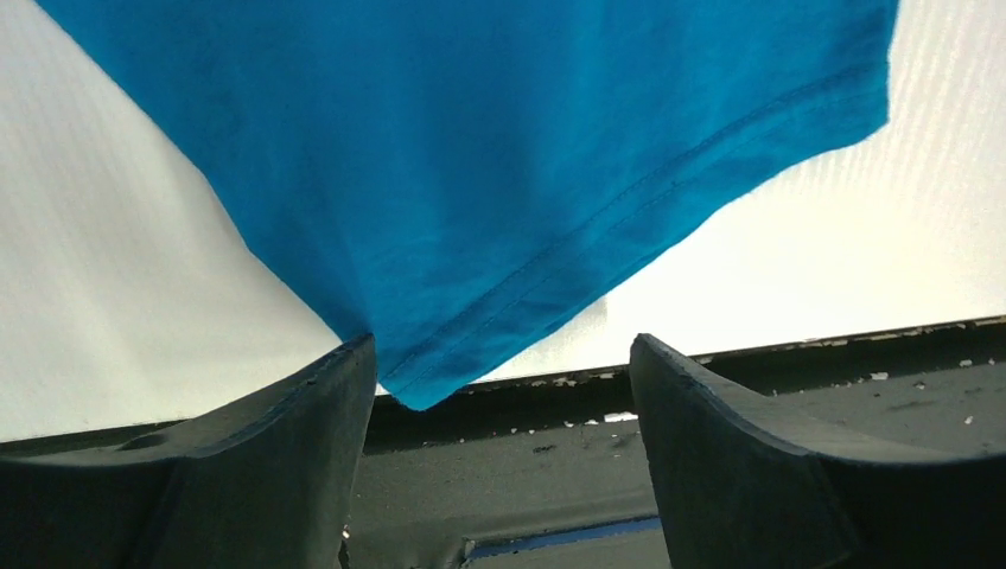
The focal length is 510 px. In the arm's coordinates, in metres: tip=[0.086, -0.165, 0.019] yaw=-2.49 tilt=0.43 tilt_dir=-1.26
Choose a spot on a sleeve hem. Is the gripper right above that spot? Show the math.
Sleeve hem: pixel (558, 255)
Where the gripper would land: (496, 332)
Offset right in the image ≈ 0.019 m
Offset up in the image ≈ 0.023 m
Image right, in the arm's axes = (cos(yaw), sin(yaw)) = (cos(-2.49), sin(-2.49)) = (-0.795, -0.606)
Image up, in the arm's axes = (-sin(yaw), cos(yaw)) = (0.606, -0.795)
Move = offset right × image right + offset up × image up = 0.019 × (-0.795, -0.606) + 0.023 × (0.606, -0.795) = (-0.001, -0.030) m
Target = tip + move = (0.086, -0.165) + (-0.001, -0.030) = (0.085, -0.195) m
Distance to move = √((-0.001)² + (-0.030)²) = 0.030 m
Lined up (within 0.02 m)? 0.030 ≥ 0.02, so no
